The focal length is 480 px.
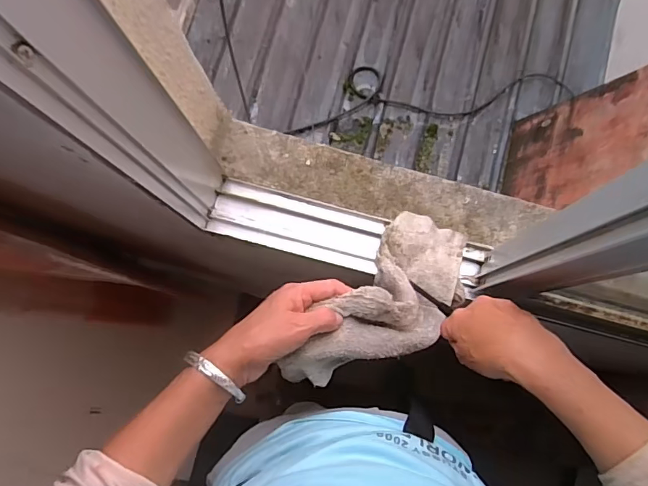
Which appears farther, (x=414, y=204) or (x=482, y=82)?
(x=482, y=82)

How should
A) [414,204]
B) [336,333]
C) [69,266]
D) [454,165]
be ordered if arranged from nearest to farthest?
[336,333] → [414,204] → [69,266] → [454,165]

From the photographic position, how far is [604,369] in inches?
35.44

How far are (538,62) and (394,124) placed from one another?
30.95 inches

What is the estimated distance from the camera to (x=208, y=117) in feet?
1.82

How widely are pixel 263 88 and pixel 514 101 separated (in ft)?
4.02

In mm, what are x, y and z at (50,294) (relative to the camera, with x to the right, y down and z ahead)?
(-495, 102, 933)

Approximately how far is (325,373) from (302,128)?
2.03 meters

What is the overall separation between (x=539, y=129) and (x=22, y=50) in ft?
7.33

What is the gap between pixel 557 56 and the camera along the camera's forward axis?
2.38 metres

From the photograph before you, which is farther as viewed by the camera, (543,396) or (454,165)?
(454,165)

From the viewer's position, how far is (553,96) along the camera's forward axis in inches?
92.06

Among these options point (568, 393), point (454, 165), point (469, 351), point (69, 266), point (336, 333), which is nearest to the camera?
point (568, 393)

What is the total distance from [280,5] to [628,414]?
2650mm

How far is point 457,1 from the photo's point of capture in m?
2.53

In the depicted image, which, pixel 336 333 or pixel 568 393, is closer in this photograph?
pixel 568 393

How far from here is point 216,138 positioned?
589 mm

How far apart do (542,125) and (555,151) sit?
188 mm

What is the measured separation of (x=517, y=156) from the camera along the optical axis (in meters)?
2.24

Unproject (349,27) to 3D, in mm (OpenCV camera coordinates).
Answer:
(148, -1042, 2519)

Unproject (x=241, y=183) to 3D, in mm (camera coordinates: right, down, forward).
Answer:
(-96, -67, 605)

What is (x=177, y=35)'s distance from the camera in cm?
44.8

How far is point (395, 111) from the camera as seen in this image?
7.868 feet
